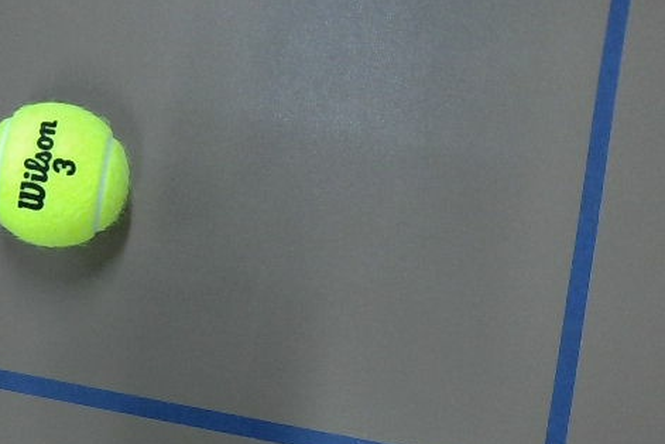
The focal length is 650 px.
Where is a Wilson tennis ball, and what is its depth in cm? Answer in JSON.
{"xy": [54, 164], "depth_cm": 28.7}
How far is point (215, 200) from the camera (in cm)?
34.6
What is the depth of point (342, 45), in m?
0.35
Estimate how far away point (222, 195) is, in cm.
34.7
